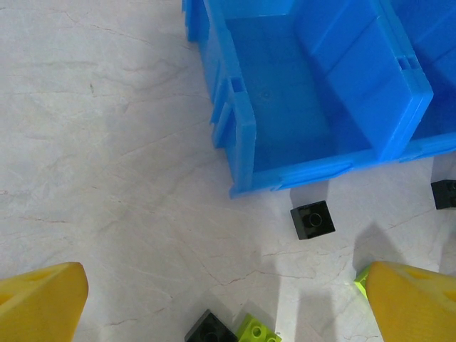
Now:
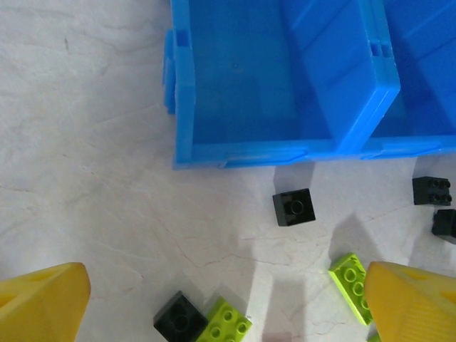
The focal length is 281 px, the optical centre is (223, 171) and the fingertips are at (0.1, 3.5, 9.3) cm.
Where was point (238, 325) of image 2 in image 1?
[268, 341]
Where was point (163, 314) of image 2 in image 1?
[193, 333]
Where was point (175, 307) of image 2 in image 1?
[205, 325]
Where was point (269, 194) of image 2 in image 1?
[287, 209]
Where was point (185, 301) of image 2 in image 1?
[214, 318]
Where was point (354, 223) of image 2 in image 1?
[375, 232]
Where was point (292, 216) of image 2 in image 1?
[312, 229]
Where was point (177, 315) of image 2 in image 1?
[207, 332]
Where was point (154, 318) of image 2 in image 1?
[185, 338]
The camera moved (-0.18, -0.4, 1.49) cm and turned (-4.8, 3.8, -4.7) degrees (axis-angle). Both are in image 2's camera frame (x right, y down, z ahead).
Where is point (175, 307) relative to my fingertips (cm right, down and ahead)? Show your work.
In image 1: (205, 325)
Lens distortion: small
Without the rotation = (205, 325) rotated by (4.8, -3.8, 4.7) degrees = (176, 294)
Parallax in y = 294 - 307 = -13 px
Pixels from centre = 294 - 171 = 123 px
Depth = (focal length * move down - pixels from centre * move ahead) / parallax = (281 * (-0.4) - 123 * 1.49) / (-13) = (-112.4 - 183.27) / (-13) = -295.67 / (-13) = 22.7 cm
Right of the camera = (x - centre x) * depth / focal length = (175 - 223) * 22.7 / 281 = -3.9 cm
Down from the camera = (y - centre y) * depth / focal length = (307 - 171) * 22.7 / 281 = 11.0 cm
From the fingertips = (right, down, depth) - fingertips = (-3.9, 11.0, 22.7) - (0.1, 3.5, 9.3) = (-4.0, 7.5, 13.4) cm
Between the fingers? no
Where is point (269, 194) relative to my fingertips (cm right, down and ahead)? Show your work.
In image 1: (287, 209)
Lens distortion: small
Without the rotation = (287, 209) rotated by (4.8, -3.8, 4.7) degrees = (265, 189)
Parallax in y = 189 - 194 = -5 px, too small to triangulate
Depth by eye ≈ 28.5 cm
Right of the camera = (x - centre x) * depth / focal length = (269 - 223) * 28.5 / 281 = 4.7 cm
Down from the camera = (y - centre y) * depth / focal length = (194 - 171) * 28.5 / 281 = 2.3 cm
From the fingertips = (right, down, depth) - fingertips = (4.7, 2.3, 28.5) - (0.1, 3.5, 9.3) = (4.6, -1.2, 19.2) cm
Between the fingers? no
